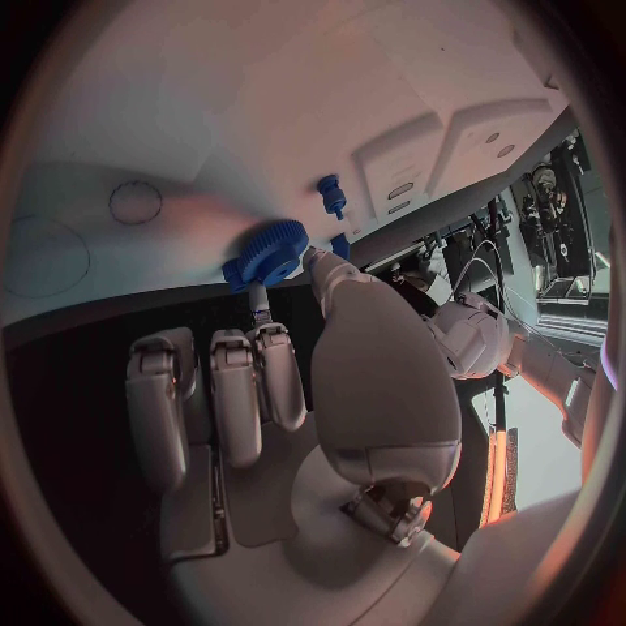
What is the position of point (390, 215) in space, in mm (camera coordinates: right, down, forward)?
(93, -88, 174)

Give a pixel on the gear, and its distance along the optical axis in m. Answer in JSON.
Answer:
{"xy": [268, 252], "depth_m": 0.124}

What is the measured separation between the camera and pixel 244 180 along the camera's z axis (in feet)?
0.241

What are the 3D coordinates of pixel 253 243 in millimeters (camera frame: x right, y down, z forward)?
(-39, -41, 120)

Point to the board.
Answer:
(196, 119)

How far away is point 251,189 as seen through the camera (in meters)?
0.082

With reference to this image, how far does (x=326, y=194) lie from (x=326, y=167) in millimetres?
14

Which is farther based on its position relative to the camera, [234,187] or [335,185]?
[335,185]

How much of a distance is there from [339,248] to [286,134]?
5.88 inches

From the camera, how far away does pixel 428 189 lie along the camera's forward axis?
13.8cm

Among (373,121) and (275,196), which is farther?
(275,196)

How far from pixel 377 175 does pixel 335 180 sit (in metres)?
0.028

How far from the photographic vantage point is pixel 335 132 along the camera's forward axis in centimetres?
6.5

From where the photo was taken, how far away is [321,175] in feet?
0.304

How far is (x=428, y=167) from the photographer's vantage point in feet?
0.325

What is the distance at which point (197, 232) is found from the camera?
0.090 m

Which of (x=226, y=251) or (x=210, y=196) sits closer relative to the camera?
(x=210, y=196)

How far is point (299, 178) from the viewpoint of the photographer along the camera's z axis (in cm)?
8.9
